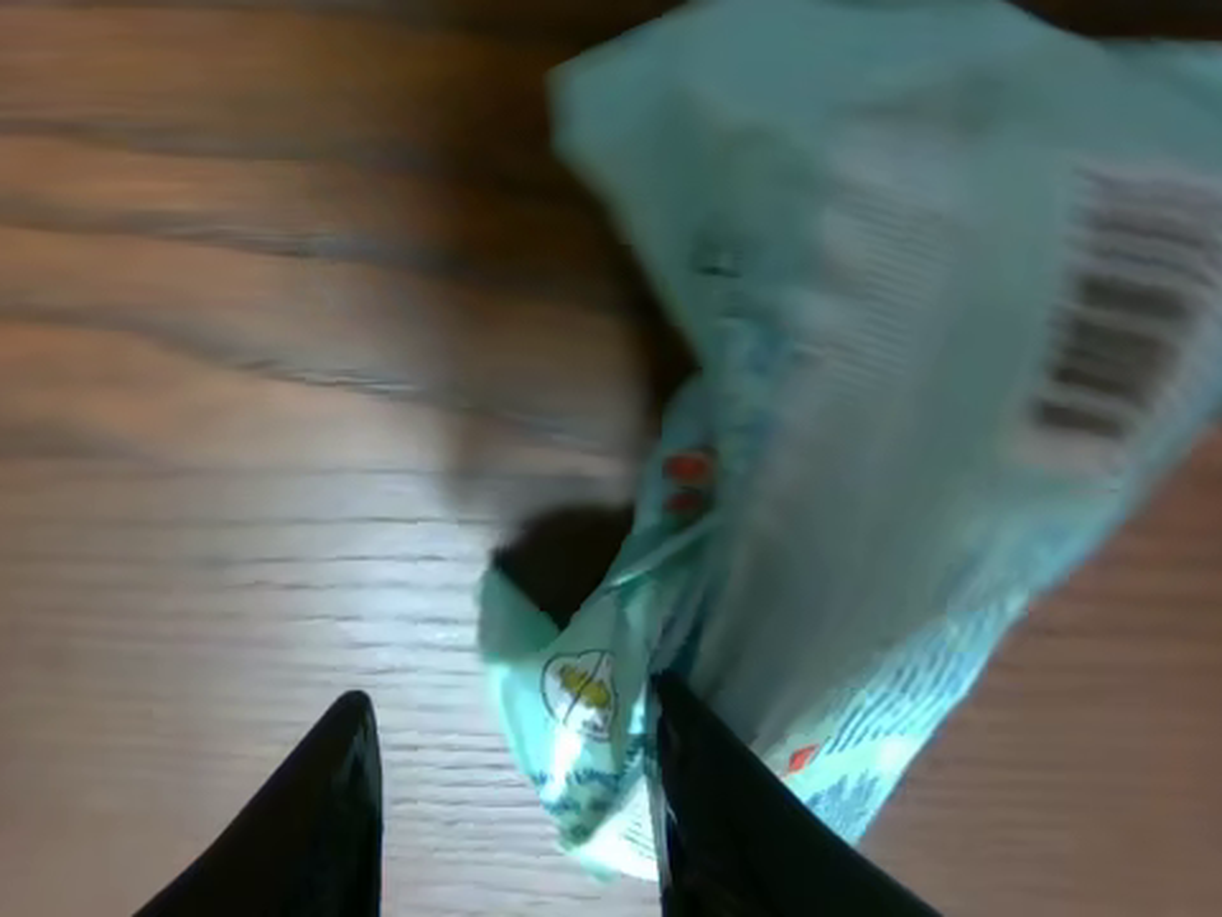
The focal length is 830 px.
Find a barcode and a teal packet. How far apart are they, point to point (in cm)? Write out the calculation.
Barcode: at (1164, 225), depth ≈ 8.7 cm
Teal packet: at (961, 207), depth ≈ 8.9 cm
Difference in the image plane ≈ 2.1 cm
Depth difference = 8.9 - 8.7 = 0.2 cm
Distance = √(difference in the image plane² + depth difference²) = √(2.1² + 0.2²) = 2.1 cm
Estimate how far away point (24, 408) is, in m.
0.123
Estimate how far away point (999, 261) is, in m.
0.090
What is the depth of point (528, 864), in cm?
14.5
